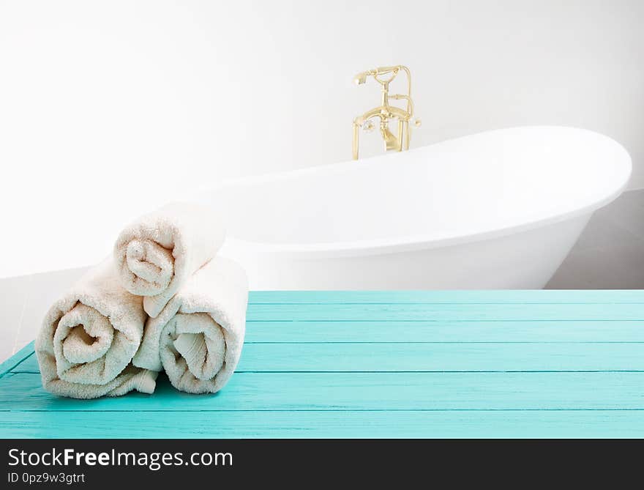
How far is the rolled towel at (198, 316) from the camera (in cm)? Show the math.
Endpoints: (226, 257), (176, 389)
Real size ≈ 15.7 cm
Apparent size = √((226 − 176)² + (389 − 257)²) = 141 px
Focal length ≈ 650 px
Distance from the camera = focal length × real size ÷ apparent size = 650 × 15.7 ÷ 141 = 72.4 cm
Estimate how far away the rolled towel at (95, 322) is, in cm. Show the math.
Endpoints: (109, 261), (108, 396)
Real size ≈ 14.7 cm
Apparent size = √((109 − 108)² + (396 − 261)²) = 135 px
Distance from the camera = focal length × real size ÷ apparent size = 650 × 14.7 ÷ 135 = 70.8 cm
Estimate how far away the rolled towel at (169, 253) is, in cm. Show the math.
Endpoints: (209, 206), (126, 290)
Real size ≈ 12.8 cm
Apparent size = √((209 − 126)² + (290 − 206)²) = 118 px
Distance from the camera = focal length × real size ÷ apparent size = 650 × 12.8 ÷ 118 = 70.5 cm
